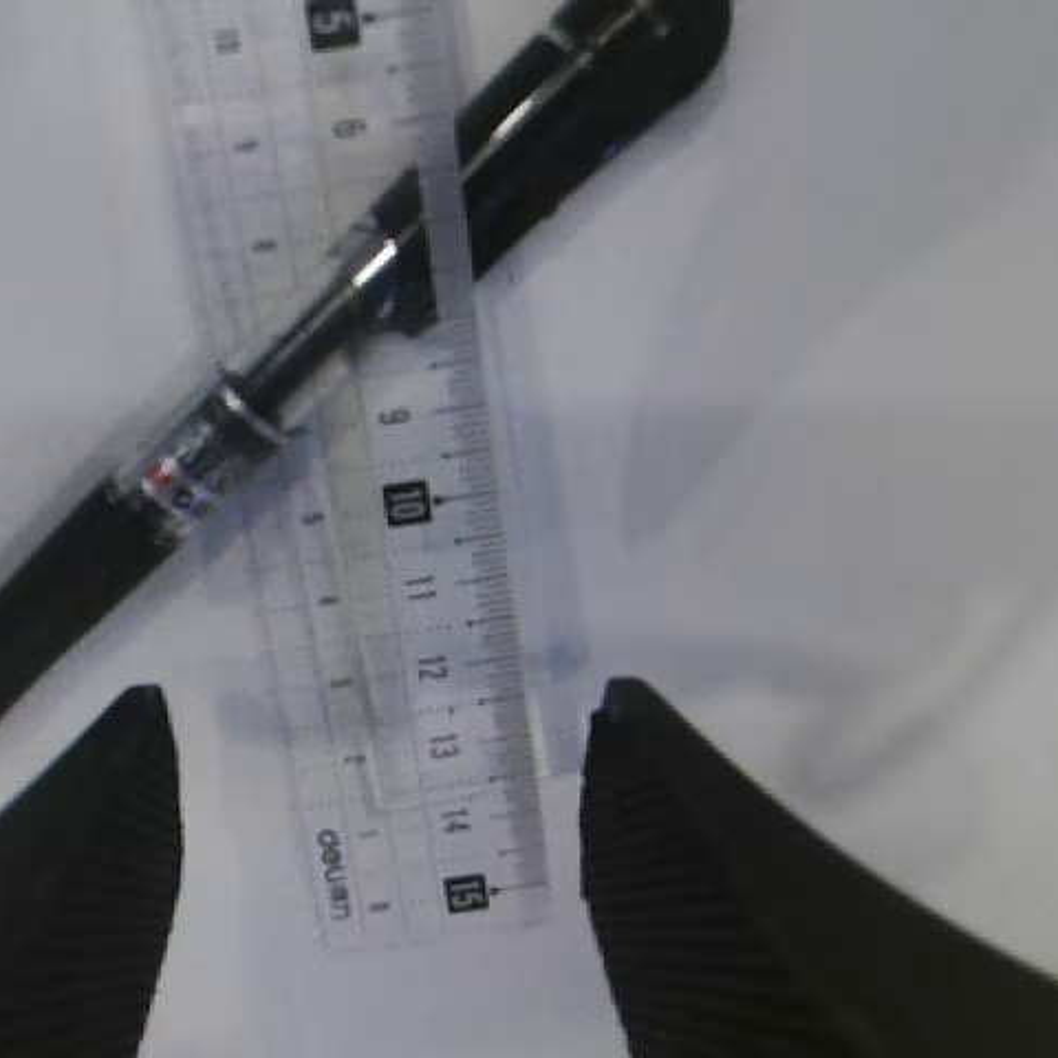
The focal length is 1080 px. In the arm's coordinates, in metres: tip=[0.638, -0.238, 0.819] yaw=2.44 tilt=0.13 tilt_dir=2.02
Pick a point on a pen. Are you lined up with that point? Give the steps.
Pen: at (611, 65)
Spot straight below the gripper: (367, 670)
Error right in the picture ≈ 0.027 m
Error up in the picture ≈ 0.066 m
Picture right, in the arm's axes = (cos(yaw), sin(yaw)) = (cos(2.44), sin(2.44)) = (-0.764, 0.645)
Picture up, in the arm's axes = (-sin(yaw), cos(yaw)) = (-0.645, -0.764)
Move = error right × picture right + error up × picture up = 0.027 × (-0.764, 0.645) + 0.066 × (-0.645, -0.764) = (-0.063, -0.033) m
New position = tip + move = (0.638, -0.238) + (-0.063, -0.033) = (0.575, -0.271) m
Distance to move = √((-0.063)² + (-0.033)²) = 0.071 m
Lined up (within 0.02 m)? 0.071 ≥ 0.02, so no
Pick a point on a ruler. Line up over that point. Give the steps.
Ruler: at (307, 100)
Spot straight below the gripper: (367, 670)
Error right in the picture ≈ -0.004 m
Error up in the picture ≈ 0.062 m
Picture right, in the arm's axes = (cos(yaw), sin(yaw)) = (cos(2.44), sin(2.44)) = (-0.764, 0.645)
Picture up, in the arm's axes = (-sin(yaw), cos(yaw)) = (-0.645, -0.764)
Move = error right × picture right + error up × picture up = -0.004 × (-0.764, 0.645) + 0.062 × (-0.645, -0.764) = (-0.037, -0.050) m
New position = tip + move = (0.638, -0.238) + (-0.037, -0.050) = (0.601, -0.288) m
Distance to move = √((-0.037)² + (-0.050)²) = 0.062 m
Lined up before moving (within 0.02 m)? 0.062 ≥ 0.02, so no
